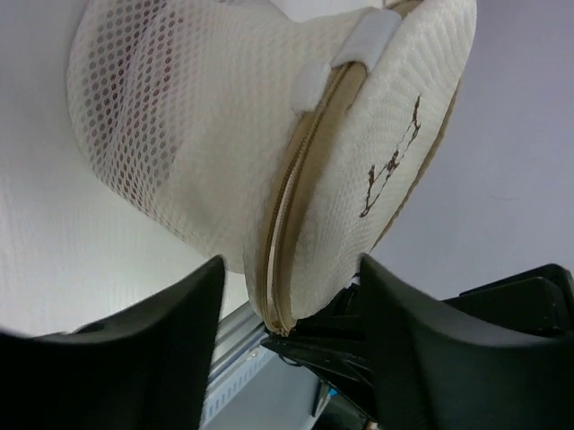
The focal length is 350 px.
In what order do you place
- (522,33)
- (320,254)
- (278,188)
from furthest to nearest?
(522,33) → (320,254) → (278,188)

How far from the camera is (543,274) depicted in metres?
0.15

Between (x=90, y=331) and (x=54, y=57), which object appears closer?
(x=90, y=331)

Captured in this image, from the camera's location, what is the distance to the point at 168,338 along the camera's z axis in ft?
0.26

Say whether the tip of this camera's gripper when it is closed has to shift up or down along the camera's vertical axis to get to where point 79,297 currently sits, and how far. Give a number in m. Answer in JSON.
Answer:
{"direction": "down", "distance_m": 0.033}

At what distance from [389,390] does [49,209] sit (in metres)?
0.19

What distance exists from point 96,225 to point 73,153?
0.153ft

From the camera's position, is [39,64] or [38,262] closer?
[39,64]

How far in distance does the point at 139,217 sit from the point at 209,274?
0.14 meters

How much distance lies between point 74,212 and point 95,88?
7.2cm

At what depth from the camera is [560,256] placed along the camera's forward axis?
2.030ft

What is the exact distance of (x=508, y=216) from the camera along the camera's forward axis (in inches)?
25.59

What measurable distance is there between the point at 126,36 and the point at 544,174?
2.228 ft

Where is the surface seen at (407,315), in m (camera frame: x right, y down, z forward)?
(0.027, 0.024, 0.083)

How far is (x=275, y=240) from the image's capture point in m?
0.12

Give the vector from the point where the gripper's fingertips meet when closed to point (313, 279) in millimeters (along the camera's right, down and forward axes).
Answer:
(11, 10, 7)

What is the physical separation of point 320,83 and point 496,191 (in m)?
0.65

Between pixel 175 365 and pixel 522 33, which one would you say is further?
pixel 522 33

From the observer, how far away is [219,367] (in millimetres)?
399

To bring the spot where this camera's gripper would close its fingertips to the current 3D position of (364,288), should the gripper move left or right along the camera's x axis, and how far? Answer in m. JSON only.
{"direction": "right", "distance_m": 0.028}

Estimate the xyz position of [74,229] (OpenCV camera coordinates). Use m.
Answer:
(-0.126, 0.008, 0.202)

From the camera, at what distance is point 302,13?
13.22 inches

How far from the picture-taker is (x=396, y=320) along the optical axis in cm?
8.7

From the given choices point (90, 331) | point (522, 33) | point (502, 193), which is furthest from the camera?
point (502, 193)

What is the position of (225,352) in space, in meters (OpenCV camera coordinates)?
(-0.077, 0.157, 0.404)

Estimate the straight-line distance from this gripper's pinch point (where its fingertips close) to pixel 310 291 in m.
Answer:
0.02

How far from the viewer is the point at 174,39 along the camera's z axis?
16.3 centimetres
